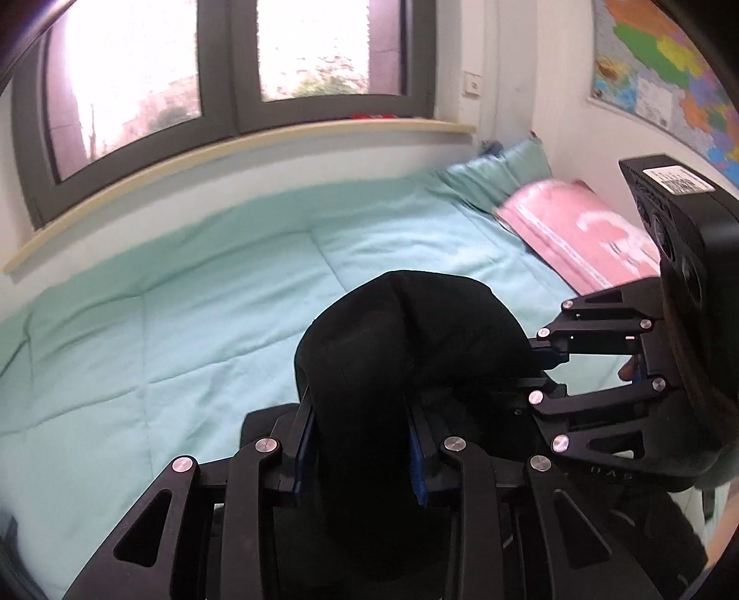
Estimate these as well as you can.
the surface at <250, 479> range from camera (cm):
6.2
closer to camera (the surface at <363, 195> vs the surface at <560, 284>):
surface at <560, 284>
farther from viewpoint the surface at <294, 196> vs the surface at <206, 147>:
surface at <294, 196>
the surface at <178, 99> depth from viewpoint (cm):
41.8
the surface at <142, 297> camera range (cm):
45.4
